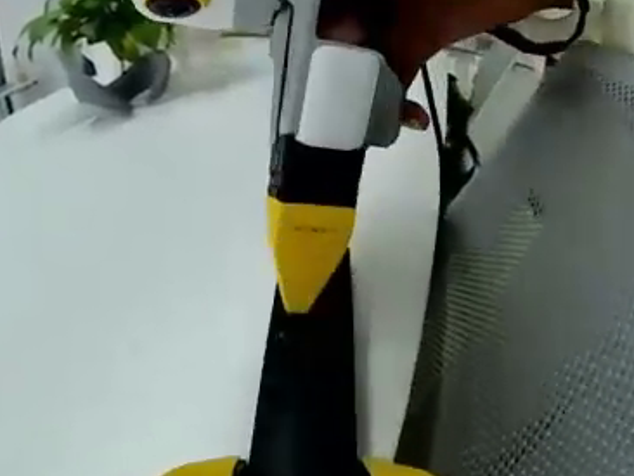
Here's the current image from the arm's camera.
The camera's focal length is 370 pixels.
[request] I need to know which is nearer the camera, the white table at (45, 352) or the long black remote control at (307, 412).
(A) the long black remote control (B) the white table
[reply] A
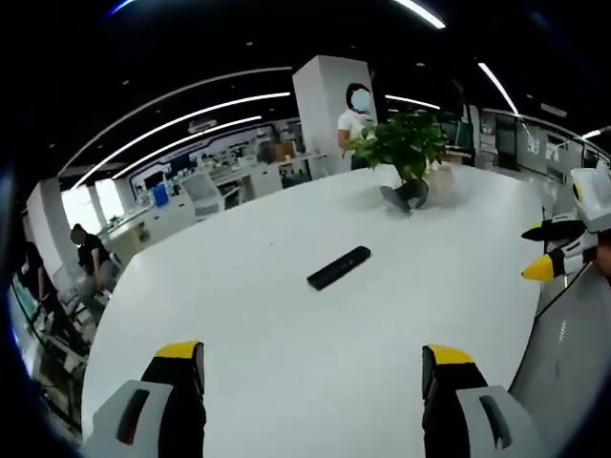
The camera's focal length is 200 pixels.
[request] I need to know which is nearer the camera, point (456, 144) or the remote at (340, 266).
(A) point (456, 144) (B) the remote at (340, 266)
[reply] B
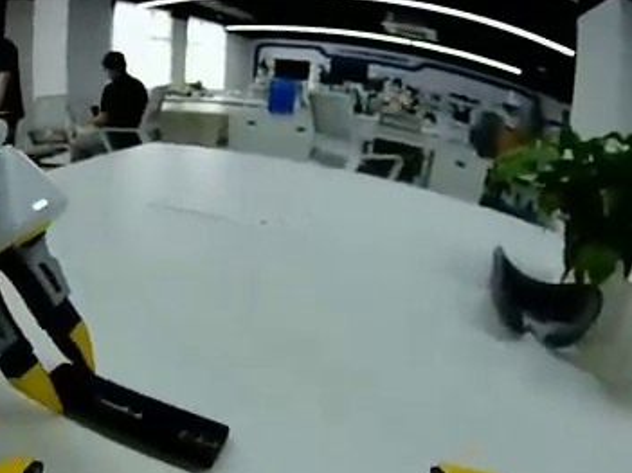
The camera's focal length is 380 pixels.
[request] I need to know which is nearer the camera, point (96, 321) or point (256, 396).
(A) point (96, 321) (B) point (256, 396)
[reply] B
